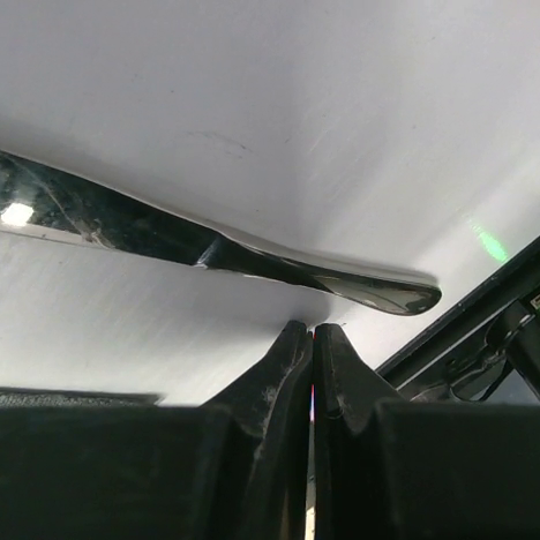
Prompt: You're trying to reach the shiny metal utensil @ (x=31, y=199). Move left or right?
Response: left

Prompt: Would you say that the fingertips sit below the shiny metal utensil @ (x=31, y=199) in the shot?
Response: yes

